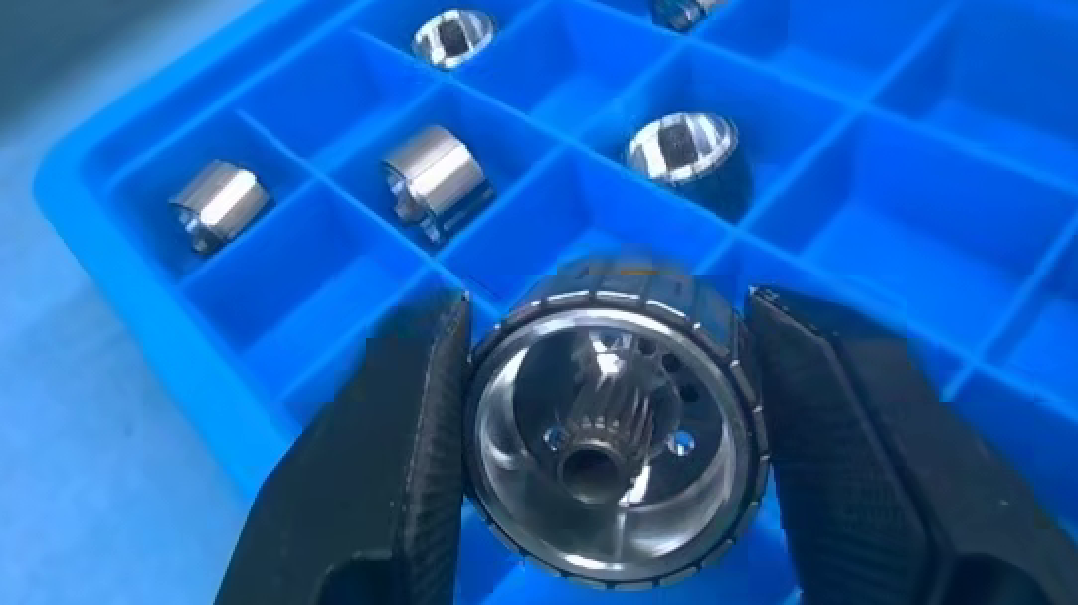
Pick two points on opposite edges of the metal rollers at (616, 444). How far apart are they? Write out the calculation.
True span ≈ 4.2 cm
Edge pixels: (609, 257), (622, 587)
Span in the image = √((622 - 609)² + (587 - 257)²) = 330 px
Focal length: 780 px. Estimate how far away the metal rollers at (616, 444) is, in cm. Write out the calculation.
Distance = focal length · true span / span in the image = 780 · 4.2 / 330 = 9.9 cm
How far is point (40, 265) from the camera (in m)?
0.293
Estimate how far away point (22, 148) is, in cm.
35.2
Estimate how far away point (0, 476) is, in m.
0.236
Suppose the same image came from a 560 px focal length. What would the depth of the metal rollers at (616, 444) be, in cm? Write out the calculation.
Distance = focal length · true span / span in the image = 560 · 4.2 / 330 = 7.1 cm
